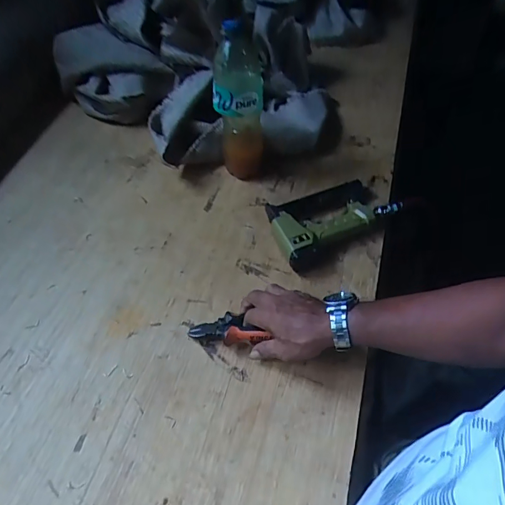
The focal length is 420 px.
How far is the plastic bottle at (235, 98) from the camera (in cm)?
72.0
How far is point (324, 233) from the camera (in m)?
0.696
